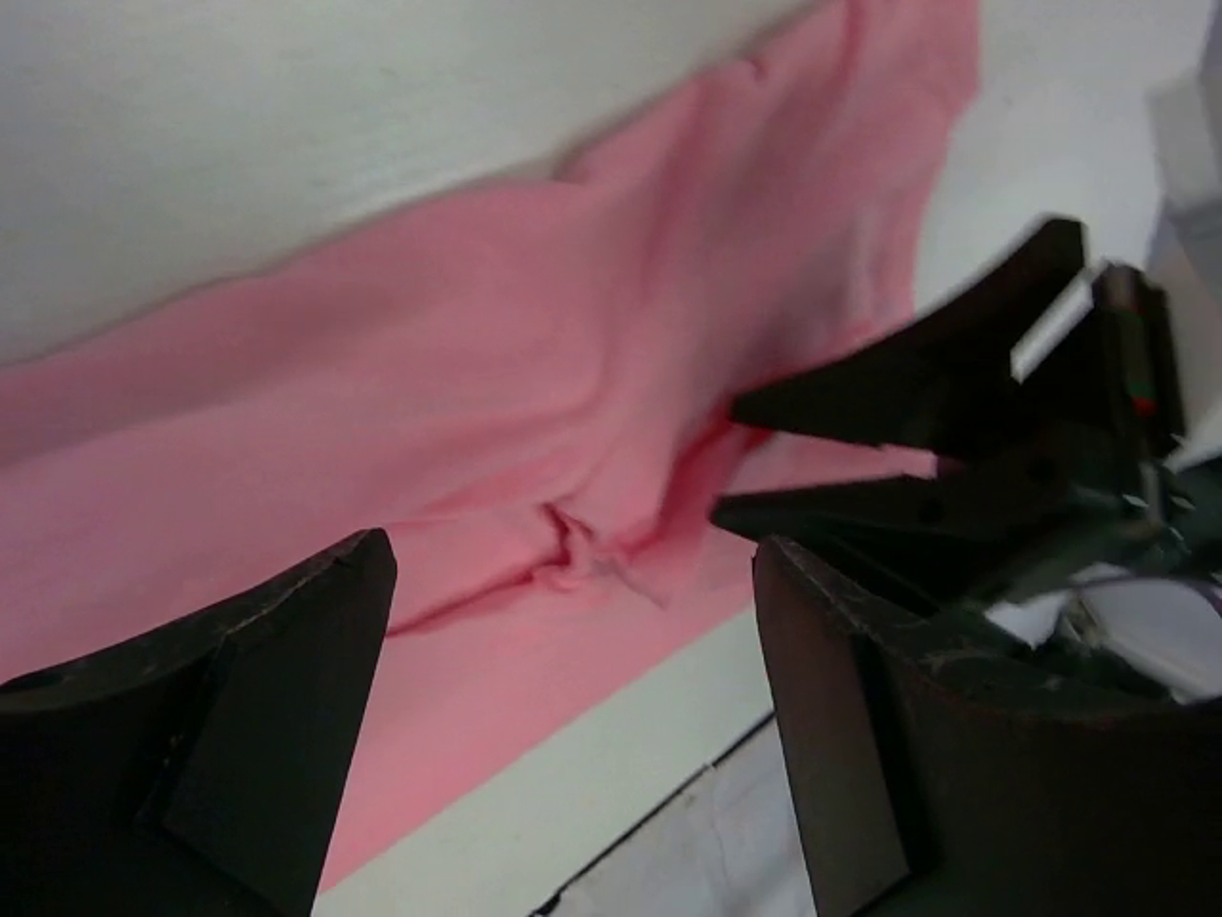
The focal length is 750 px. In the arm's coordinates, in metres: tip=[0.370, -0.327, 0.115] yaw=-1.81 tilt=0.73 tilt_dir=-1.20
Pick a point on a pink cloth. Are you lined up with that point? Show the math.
Pink cloth: pixel (493, 377)
Where the gripper would land, going straight down: (389, 399)
Error right in the picture ~ 0.034 m
Error up in the picture ~ -0.001 m
Picture right, in the arm's axes = (cos(yaw), sin(yaw)) = (cos(-1.81), sin(-1.81)) = (-0.237, -0.972)
Picture up, in the arm's axes = (-sin(yaw), cos(yaw)) = (0.972, -0.237)
Move = error right * picture right + error up * picture up = 0.034 * (-0.237, -0.972) + (-0.001) * (0.972, -0.237) = (-0.009, -0.033) m
New position = tip + move = (0.370, -0.327) + (-0.009, -0.033) = (0.361, -0.360) m
Distance to move = sqrt((-0.009)**2 + (-0.033)**2) = 0.034 m
Lined up (within 0.02 m)? 0.034 >= 0.02, so no
